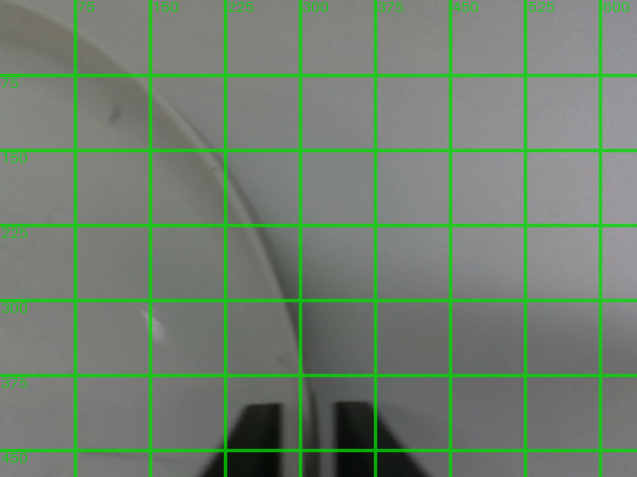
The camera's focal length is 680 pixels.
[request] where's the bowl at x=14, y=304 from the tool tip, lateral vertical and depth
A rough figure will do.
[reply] Left: 6 cm / up: 2 cm / forward: 3 cm.
